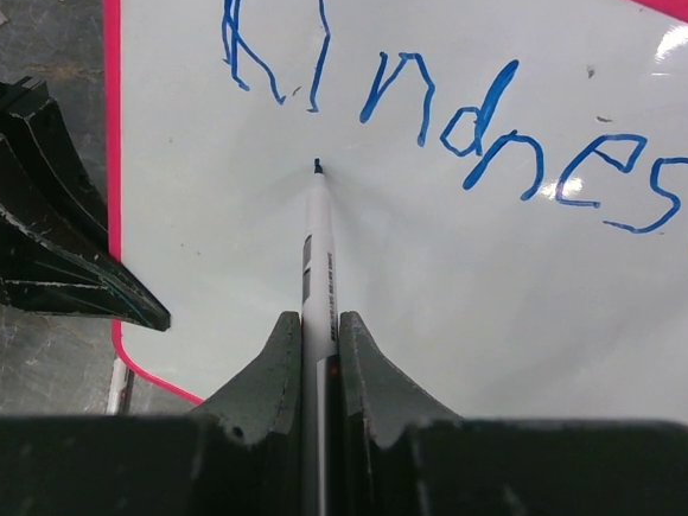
- what depth is the spot at (161, 197) at
I need it in millimeters.
- Its depth is about 222 millimetres.
- what depth is the white-barrelled marker at (317, 233) at
I need it in millimeters.
- Its depth is about 155 millimetres.
- what depth is the spot at (324, 218) at
I need it in millimeters.
- Its depth is about 162 millimetres.
